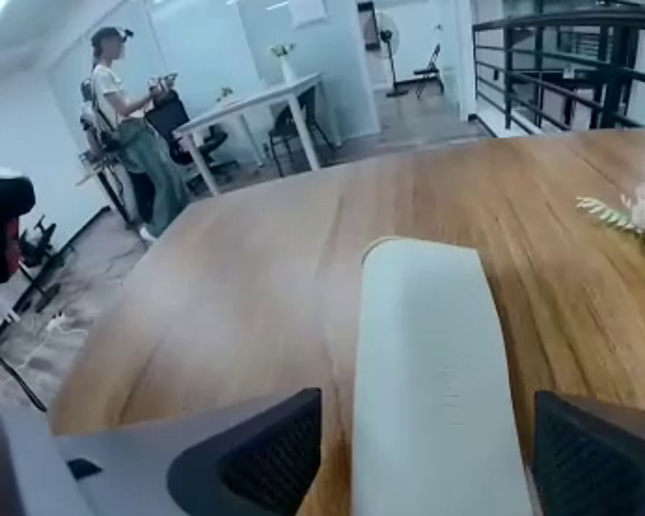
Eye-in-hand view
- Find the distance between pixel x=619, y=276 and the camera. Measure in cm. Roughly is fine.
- 10 cm.
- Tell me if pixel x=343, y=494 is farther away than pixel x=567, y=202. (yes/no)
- No.
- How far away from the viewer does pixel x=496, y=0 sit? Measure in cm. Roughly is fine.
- 307 cm.
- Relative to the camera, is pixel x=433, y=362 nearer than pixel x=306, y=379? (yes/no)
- Yes.
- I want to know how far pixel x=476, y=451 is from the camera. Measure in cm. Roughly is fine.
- 6 cm.
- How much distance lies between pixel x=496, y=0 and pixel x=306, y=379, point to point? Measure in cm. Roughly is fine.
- 585 cm.
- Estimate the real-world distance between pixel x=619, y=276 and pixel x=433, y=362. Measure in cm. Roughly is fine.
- 12 cm.
